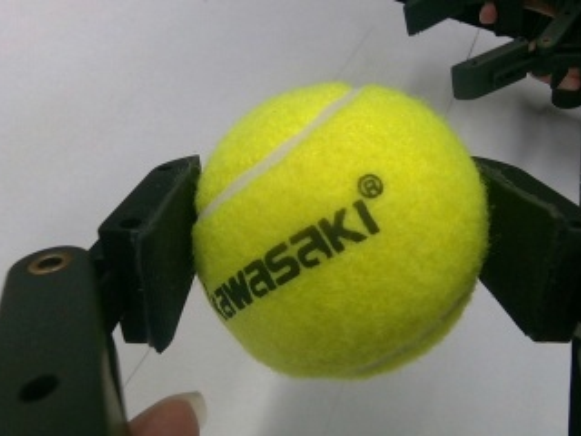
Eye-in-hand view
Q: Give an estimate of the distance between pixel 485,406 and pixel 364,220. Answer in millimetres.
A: 172 mm
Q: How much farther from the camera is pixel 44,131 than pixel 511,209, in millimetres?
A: 176 mm
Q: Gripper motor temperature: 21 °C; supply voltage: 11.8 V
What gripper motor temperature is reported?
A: The reported gripper motor temperature is 21 °C.
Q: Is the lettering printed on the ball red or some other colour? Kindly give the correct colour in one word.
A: Black
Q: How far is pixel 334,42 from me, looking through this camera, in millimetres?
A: 356 mm
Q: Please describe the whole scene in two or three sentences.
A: A yellow-green tennis ball with dark lettering and a pale seam is held between two black gripper jaws. Behind it is a plain, pale grey surface, and a fingertip is visible near the bottom edge. More black mechanical parts, with parts of a hand beside them, appear in the upper right corner.
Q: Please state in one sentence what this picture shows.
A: The picture shows a bright yellow-green tennis ball held between two black gripper jaws above a pale surface.
